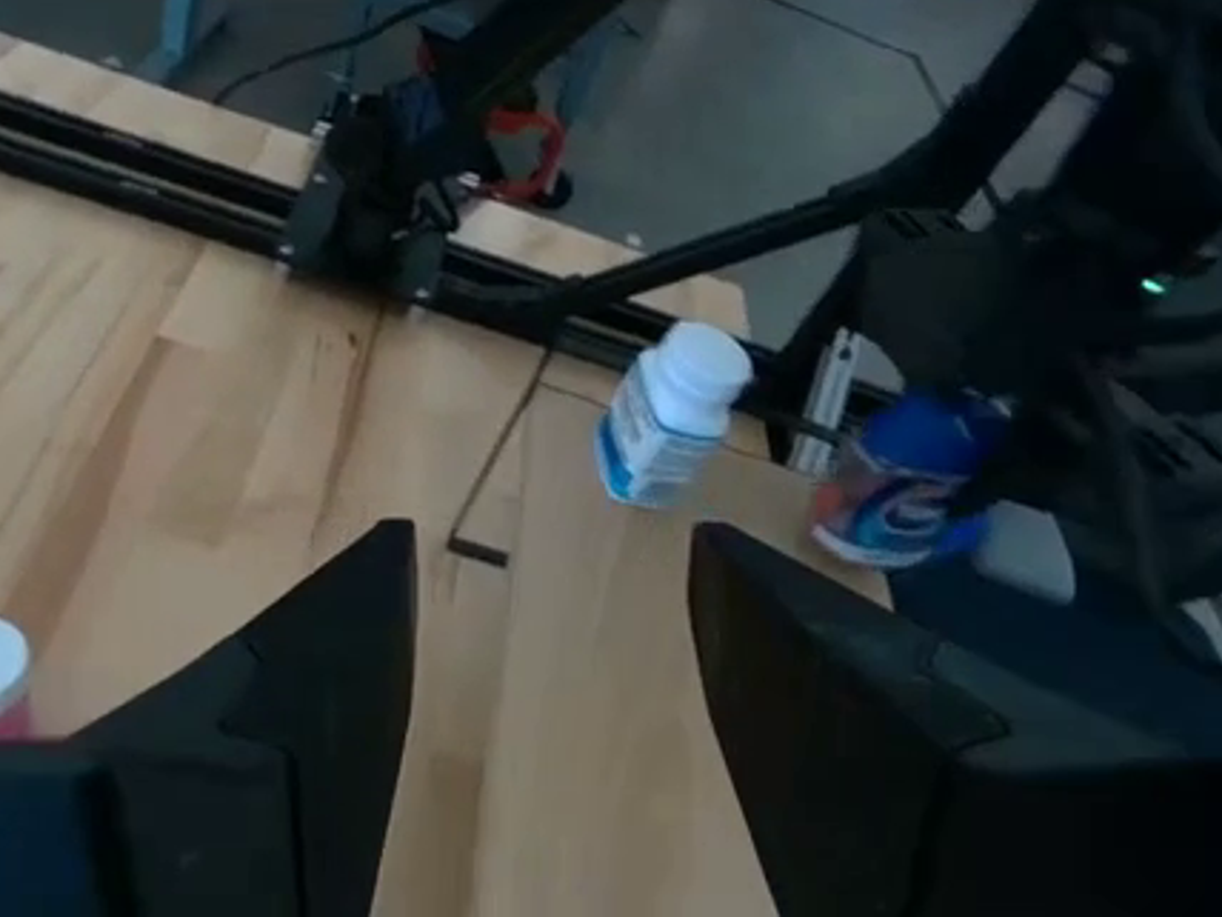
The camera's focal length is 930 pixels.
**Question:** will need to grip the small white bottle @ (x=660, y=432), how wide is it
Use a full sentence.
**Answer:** The real-world width of the small white bottle @ (x=660, y=432) is close to 5.1 cm.

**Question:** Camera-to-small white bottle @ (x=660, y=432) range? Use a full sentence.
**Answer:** The camera is separated from the small white bottle @ (x=660, y=432) by 41.7 cm.

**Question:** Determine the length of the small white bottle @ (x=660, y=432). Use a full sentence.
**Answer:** The overall length of the small white bottle @ (x=660, y=432) works out to 9.3 cm.

